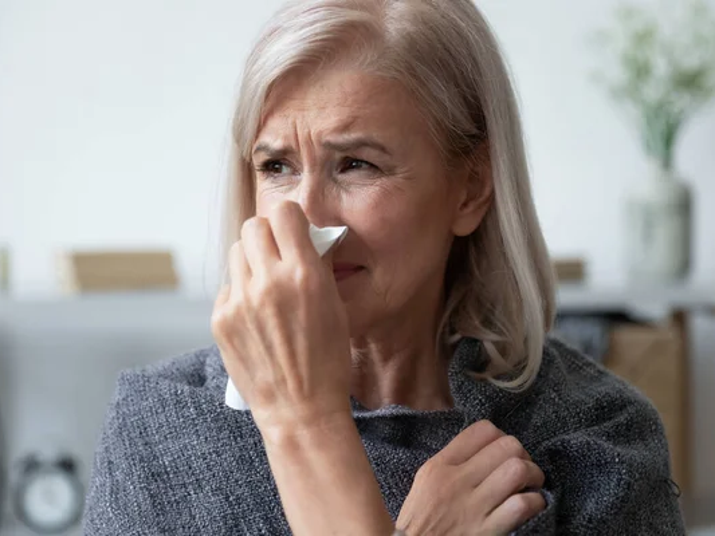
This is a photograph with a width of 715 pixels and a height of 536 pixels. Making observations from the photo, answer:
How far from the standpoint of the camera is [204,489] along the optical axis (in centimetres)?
119

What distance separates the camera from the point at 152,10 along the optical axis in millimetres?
3225

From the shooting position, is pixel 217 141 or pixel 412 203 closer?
pixel 412 203

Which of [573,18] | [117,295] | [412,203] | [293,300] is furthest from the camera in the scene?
[573,18]

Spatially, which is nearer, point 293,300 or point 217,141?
point 293,300

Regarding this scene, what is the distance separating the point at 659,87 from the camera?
300 cm

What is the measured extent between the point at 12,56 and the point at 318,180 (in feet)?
7.65

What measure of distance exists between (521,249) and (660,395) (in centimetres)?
151

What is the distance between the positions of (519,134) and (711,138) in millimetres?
2036

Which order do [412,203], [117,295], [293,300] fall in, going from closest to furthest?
[293,300], [412,203], [117,295]

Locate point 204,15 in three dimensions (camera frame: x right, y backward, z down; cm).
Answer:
(-47, -323, -78)

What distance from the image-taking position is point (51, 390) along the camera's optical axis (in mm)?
3289

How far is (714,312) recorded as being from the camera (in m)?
3.05

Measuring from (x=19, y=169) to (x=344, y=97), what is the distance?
2298mm

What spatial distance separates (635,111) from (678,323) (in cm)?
65

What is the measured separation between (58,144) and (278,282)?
2399mm

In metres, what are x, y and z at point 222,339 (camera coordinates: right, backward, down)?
(-0.14, -1.06, 0.07)

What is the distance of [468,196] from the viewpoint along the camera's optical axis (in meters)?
1.38

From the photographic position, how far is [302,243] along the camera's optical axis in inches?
42.0

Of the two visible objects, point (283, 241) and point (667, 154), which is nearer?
point (283, 241)

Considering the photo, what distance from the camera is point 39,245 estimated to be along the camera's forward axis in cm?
326

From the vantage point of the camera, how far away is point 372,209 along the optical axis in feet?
3.99

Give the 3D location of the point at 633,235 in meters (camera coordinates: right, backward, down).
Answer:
(0.77, -2.91, -0.09)
